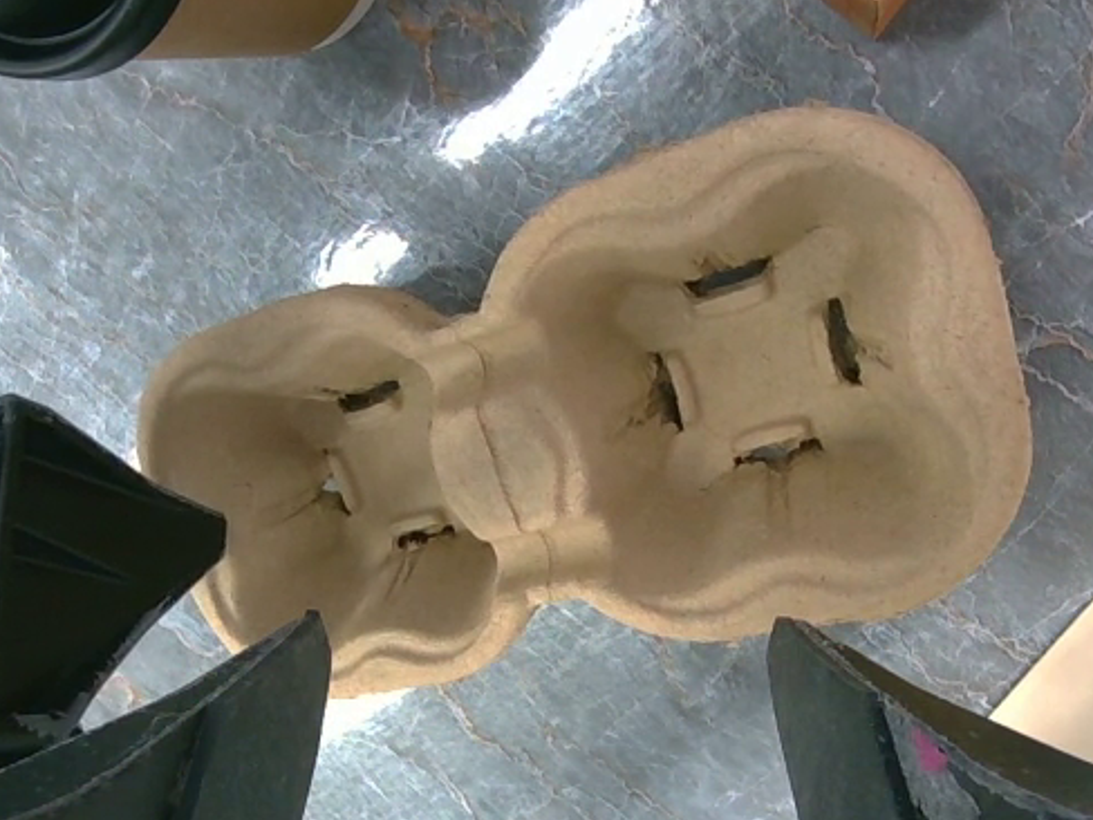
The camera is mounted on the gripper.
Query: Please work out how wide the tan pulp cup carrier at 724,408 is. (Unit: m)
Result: approx. 0.097m
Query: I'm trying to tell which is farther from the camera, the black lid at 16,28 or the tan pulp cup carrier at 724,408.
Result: the tan pulp cup carrier
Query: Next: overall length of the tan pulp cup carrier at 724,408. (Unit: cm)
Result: approx. 21.1cm
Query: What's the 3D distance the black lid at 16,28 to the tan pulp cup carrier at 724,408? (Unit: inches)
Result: approx. 6.5in
